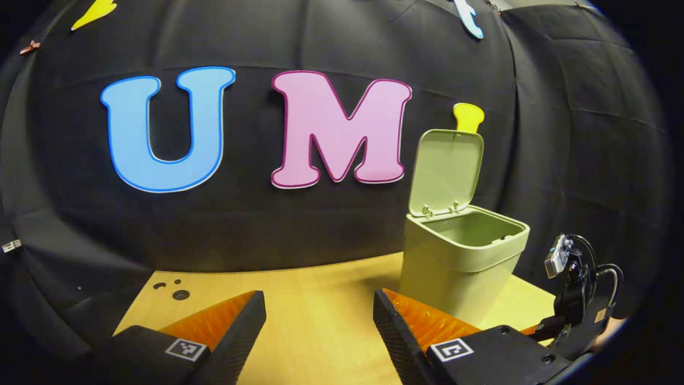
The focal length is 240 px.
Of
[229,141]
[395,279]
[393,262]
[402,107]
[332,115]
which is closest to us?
[229,141]

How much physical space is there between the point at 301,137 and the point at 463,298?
496 millimetres

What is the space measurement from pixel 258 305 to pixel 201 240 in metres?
0.518

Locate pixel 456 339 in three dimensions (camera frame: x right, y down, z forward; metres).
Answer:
(0.049, 0.068, 0.070)

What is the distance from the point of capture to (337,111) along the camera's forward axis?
52.3cm

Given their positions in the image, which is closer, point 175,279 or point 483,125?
point 175,279

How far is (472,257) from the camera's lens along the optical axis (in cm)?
30.5

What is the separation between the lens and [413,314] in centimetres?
10.8

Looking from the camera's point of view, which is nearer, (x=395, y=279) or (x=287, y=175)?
(x=287, y=175)

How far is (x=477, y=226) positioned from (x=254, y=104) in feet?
1.942

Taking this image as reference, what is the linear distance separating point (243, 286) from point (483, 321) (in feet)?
2.179

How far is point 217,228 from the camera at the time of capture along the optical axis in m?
0.529

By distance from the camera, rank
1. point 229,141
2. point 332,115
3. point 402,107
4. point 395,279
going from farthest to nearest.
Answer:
1. point 395,279
2. point 402,107
3. point 332,115
4. point 229,141

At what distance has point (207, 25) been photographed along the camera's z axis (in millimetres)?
337

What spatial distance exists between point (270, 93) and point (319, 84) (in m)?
0.116

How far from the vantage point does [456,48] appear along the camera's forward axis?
610 millimetres

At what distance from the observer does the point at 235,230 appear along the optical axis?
1.802 ft

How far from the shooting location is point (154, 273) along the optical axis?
0.544m

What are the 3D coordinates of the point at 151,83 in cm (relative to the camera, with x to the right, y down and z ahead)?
(-40.1, -26.9, 32.9)

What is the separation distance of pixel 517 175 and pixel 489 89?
430mm

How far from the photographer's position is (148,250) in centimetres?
48.3

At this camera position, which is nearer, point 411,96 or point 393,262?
point 411,96

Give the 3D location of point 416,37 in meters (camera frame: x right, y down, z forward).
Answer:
(0.242, -0.529, 0.544)
